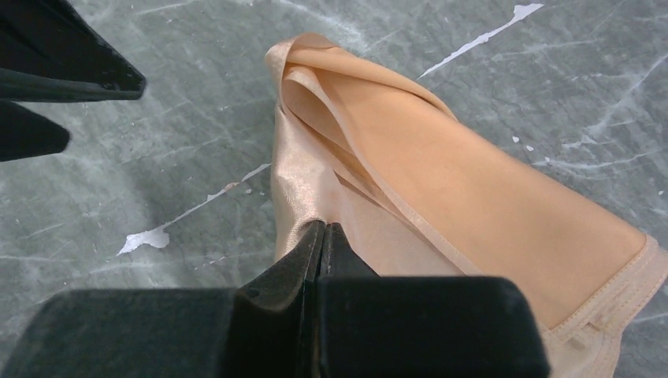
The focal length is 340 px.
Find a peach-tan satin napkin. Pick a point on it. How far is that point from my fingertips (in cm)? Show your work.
Where the fingertips would meet: at (326, 230), depth ≈ 14.9 cm
Peach-tan satin napkin: at (446, 210), depth ≈ 20.9 cm
Ahead = object depth - fingertip depth = 20.9 - 14.9 = 6.0 cm
Right of the fingertips ≈ 7.1 cm
Down from the fingertips ≈ -0.4 cm
Straight-line distance = √(ahead² + right² + down²) = √(6.0² + 7.1² + (-0.4)²) = 9.3 cm
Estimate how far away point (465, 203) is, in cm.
20.7
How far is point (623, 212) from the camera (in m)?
0.216
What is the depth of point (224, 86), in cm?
23.0
